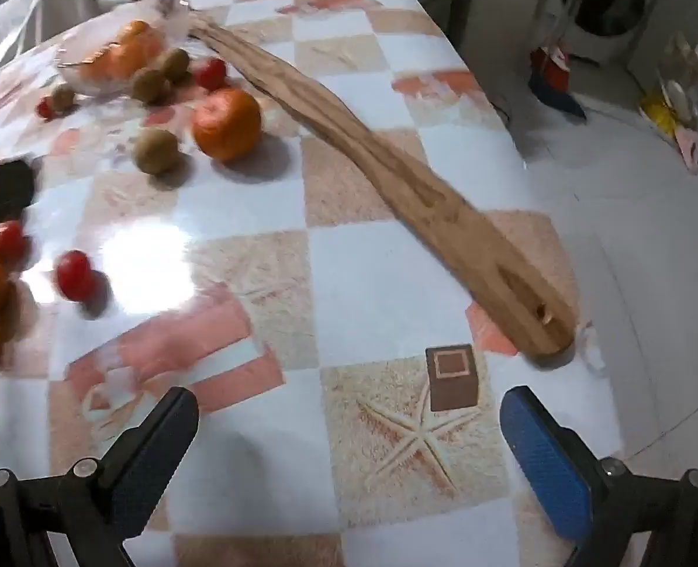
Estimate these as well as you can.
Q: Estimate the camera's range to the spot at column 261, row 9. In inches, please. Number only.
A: 10.9
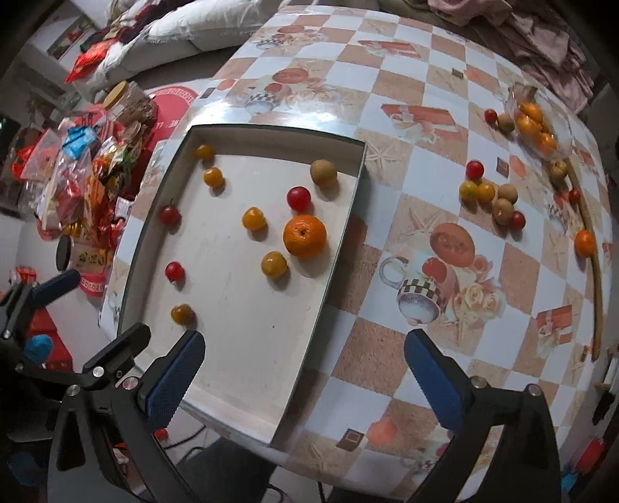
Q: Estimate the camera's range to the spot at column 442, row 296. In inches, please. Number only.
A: 7.7
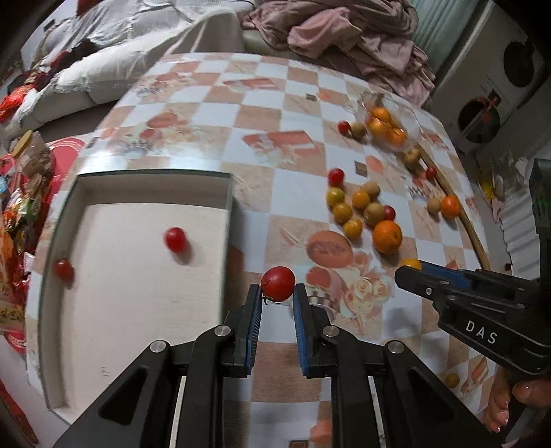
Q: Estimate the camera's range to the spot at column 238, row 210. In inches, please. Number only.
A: 8.6
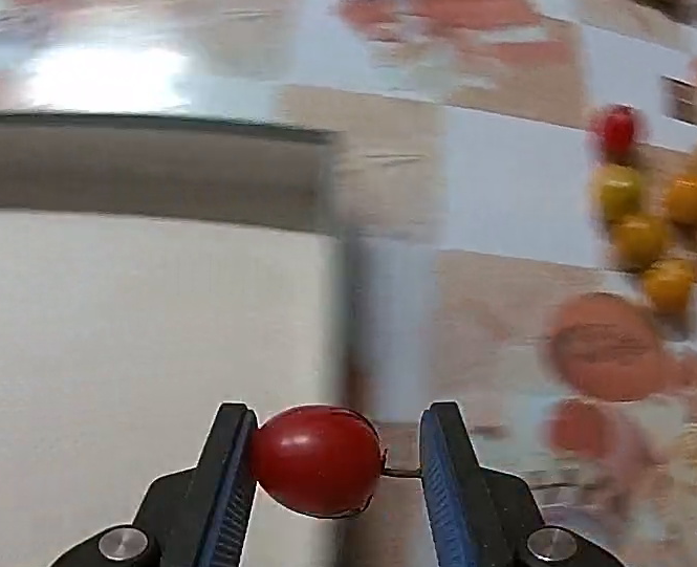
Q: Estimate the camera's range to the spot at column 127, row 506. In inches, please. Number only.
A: 7.3
